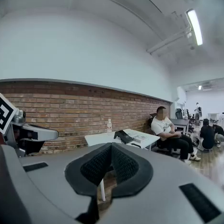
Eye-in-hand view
1. Work out whether the point at [175, 125] or the telephone at [123, 137] is the more distant one.
(1) the telephone at [123, 137]
(2) the point at [175, 125]
(2)
2. Work out whether the point at [164, 90] or the point at [83, 67] is the more distant one.
(1) the point at [83, 67]
(2) the point at [164, 90]
(2)
3. Work out whether the point at [89, 139] or the point at [166, 85] is the more distant one.
(1) the point at [166, 85]
(2) the point at [89, 139]
(1)
4. Work out whether the point at [124, 55] or the point at [93, 73] is the more distant one.
(1) the point at [93, 73]
(2) the point at [124, 55]
(2)
